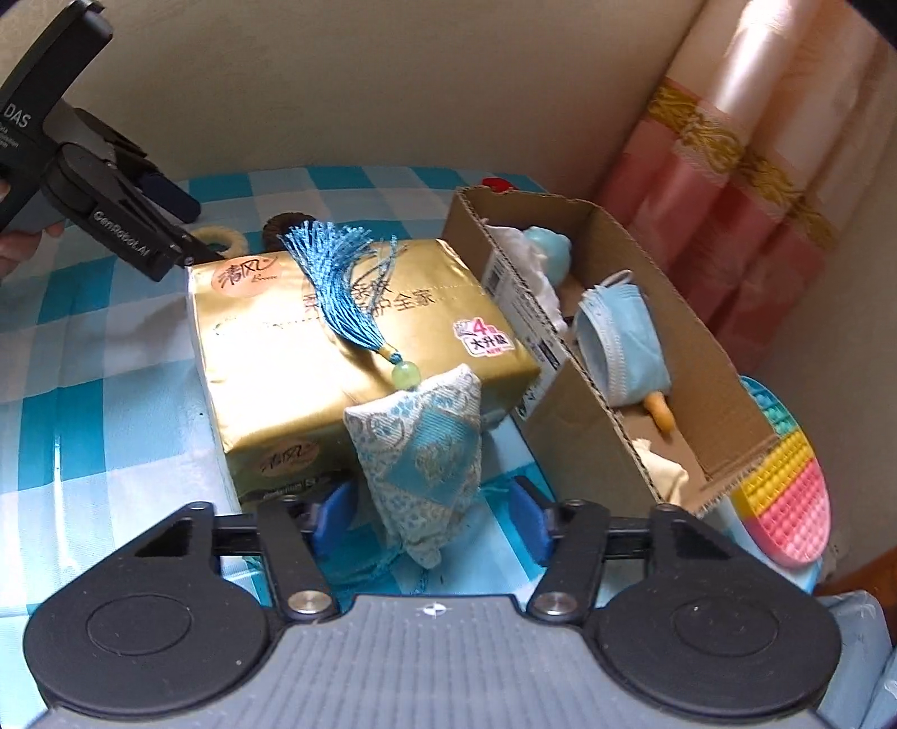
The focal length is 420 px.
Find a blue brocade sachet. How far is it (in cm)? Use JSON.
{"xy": [421, 455], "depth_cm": 13.4}
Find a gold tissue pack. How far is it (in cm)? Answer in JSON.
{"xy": [337, 359], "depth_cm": 14.5}
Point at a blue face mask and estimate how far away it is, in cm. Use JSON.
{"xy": [617, 342], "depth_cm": 25.1}
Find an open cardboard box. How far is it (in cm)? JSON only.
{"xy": [701, 337], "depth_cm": 23.5}
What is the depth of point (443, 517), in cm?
14.6
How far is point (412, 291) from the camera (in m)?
0.178
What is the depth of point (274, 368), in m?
0.135
